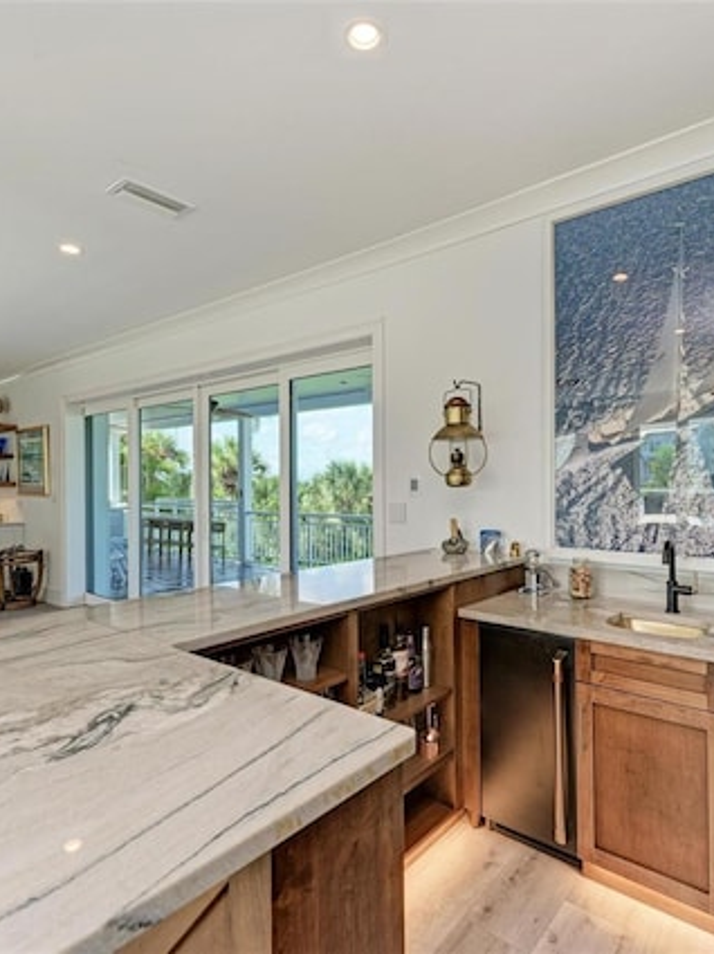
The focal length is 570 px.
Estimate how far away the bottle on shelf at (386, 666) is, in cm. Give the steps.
Edge pixels: (385, 624), (386, 700)
Real size ≈ 29.4 cm
Apparent size = √((386 − 385)² + (700 − 624)²) = 76 px
Distance = focal length × real size / apparent size = 570 × 29.4 / 76 = 220.5 cm
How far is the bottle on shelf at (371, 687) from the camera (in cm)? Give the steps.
Edge pixels: (367, 653), (367, 712)
Real size ≈ 21.8 cm
Apparent size = 712 − 653 = 59 px
Distance = focal length × real size / apparent size = 570 × 21.8 / 59 = 210.6 cm
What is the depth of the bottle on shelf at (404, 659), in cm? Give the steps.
Edge pixels: (403, 633), (409, 692)
Real size ≈ 23.6 cm
Apparent size = √((409 − 403)² + (692 − 633)²) = 59 px
Distance = focal length × real size / apparent size = 570 × 23.6 / 59 = 228.0 cm
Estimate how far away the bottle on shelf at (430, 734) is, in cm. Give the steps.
Edge pixels: (431, 704), (430, 759)
Real size ≈ 21.7 cm
Apparent size = √((431 − 430)² + (759 − 704)²) = 55 px
Distance = focal length × real size / apparent size = 570 × 21.7 / 55 = 224.9 cm
